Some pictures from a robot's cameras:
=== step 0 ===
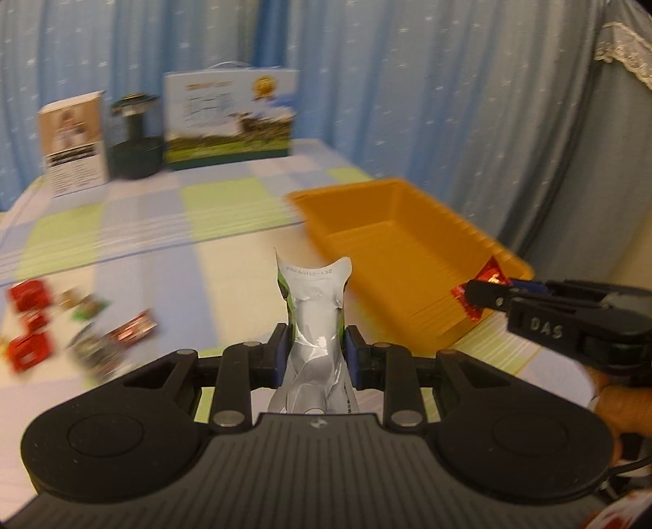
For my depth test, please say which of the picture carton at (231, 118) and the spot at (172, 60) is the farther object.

spot at (172, 60)

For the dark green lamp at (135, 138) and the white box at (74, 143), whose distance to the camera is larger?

dark green lamp

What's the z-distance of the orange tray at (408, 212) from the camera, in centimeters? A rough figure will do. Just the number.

47

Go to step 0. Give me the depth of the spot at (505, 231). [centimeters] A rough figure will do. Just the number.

117

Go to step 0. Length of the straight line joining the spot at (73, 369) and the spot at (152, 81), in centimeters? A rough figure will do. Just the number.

80

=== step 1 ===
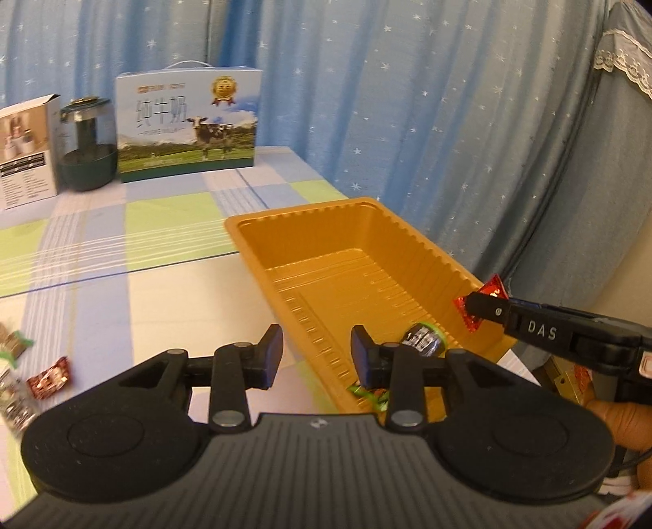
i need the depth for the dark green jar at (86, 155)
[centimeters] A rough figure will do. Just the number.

41

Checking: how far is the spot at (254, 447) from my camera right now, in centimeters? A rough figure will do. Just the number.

5

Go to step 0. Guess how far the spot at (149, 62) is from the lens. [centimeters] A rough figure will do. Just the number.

62

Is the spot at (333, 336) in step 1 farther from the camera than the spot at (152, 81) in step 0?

No

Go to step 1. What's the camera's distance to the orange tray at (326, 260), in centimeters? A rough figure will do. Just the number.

39

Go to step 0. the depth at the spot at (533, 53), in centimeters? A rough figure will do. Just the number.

68

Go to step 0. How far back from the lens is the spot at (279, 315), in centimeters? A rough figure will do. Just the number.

32

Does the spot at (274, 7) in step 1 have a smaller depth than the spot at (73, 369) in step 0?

No

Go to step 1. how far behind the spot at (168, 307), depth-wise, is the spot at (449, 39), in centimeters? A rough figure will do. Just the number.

38

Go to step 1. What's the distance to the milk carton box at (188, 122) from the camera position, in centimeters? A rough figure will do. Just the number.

48

